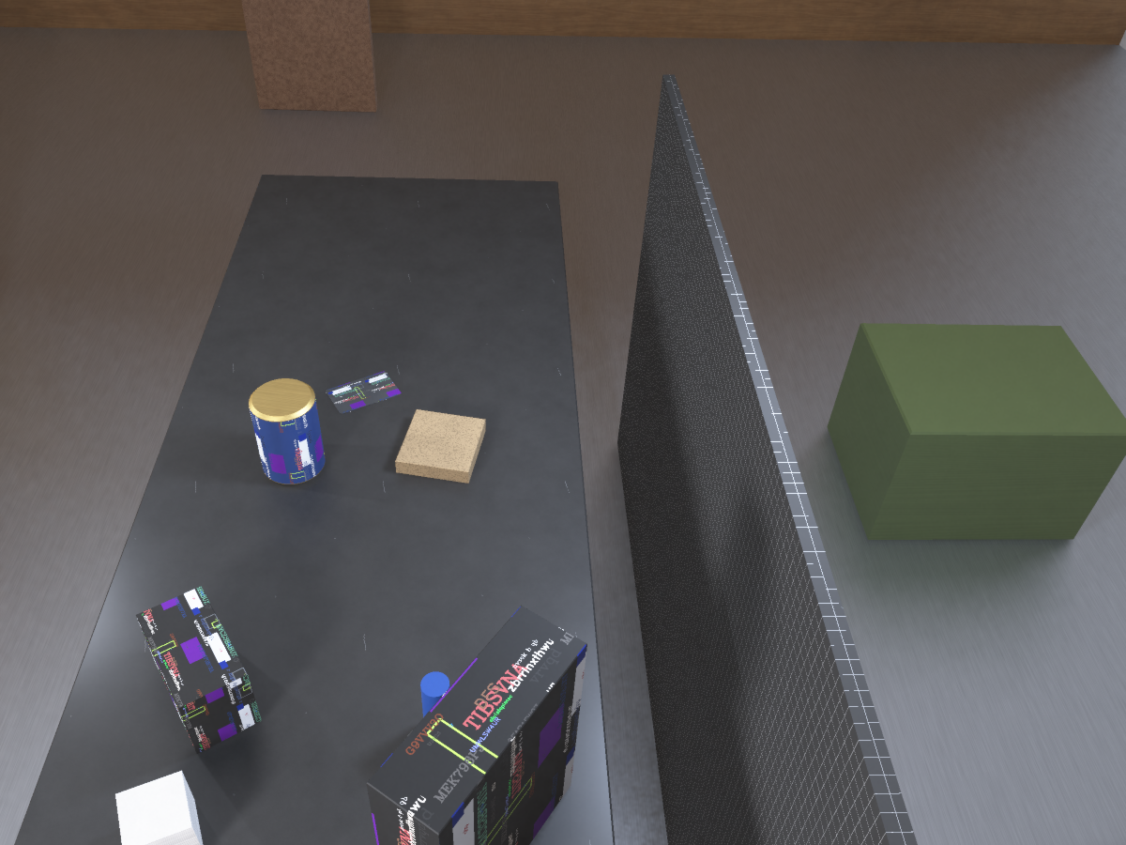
Relative to the camera, the can near (287, 431) sits at a depth of 1.1m.
The card near (362, 392) lies at a distance from pixel (903, 304) of about 1.8m.
Going straight from the can near (287, 431) to the box near (489, 745) covers 0.5m.
From the viewpoint of this photo, the box near (489, 745) is 0.7m away.
Between pixel (276, 362) and pixel (316, 447), the distance is 0.2m.
The distance between the lens and pixel (276, 362) is 1.3m.
From the viewpoint of this photo, the card near (362, 392) is 1.3m away.
Along the camera's viewing axis, pixel (344, 403) is 1.3m out.
